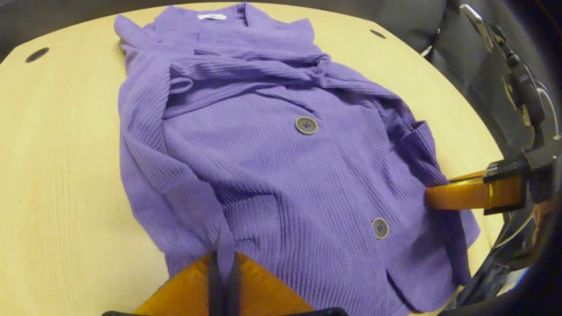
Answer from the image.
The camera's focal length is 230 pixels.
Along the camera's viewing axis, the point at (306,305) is 8.3 cm out.
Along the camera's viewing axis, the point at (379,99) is 25.9 cm out.
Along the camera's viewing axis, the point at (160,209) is 13.7 cm out.
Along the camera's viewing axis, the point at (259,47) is 27.1 cm out.
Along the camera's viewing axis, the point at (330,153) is 21.2 cm out.
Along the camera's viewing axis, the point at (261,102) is 22.9 cm out.
